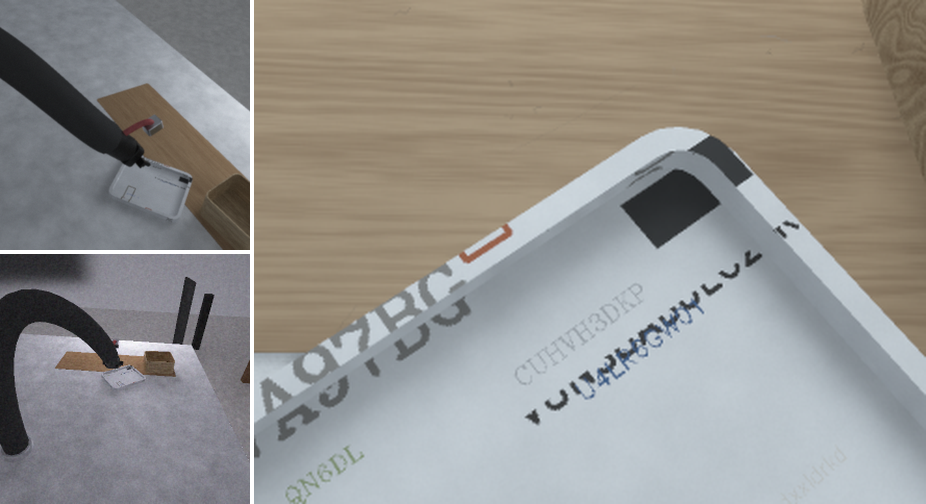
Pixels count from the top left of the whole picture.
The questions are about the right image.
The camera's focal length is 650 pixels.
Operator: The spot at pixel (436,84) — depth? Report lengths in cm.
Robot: 20.0 cm
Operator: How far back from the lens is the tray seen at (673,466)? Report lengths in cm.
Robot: 16.7 cm
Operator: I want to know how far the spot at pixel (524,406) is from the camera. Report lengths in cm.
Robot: 16.5 cm
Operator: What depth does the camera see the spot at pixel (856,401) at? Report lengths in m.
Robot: 0.184 m
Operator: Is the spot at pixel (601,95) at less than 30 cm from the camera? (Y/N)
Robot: Y
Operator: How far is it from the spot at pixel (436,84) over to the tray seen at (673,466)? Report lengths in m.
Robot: 0.131 m
